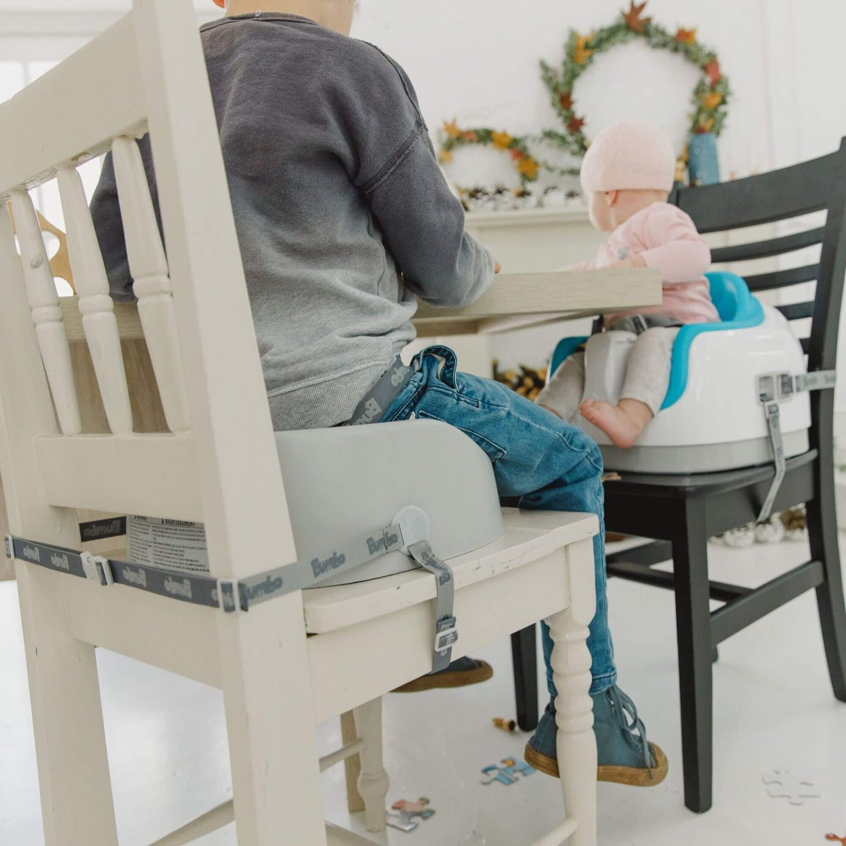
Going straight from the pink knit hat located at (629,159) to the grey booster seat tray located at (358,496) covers 3 ft.
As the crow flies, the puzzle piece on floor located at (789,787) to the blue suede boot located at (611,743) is 1 ft.
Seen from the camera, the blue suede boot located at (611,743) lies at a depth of 5 ft.
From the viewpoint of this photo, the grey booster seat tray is 4 ft away.
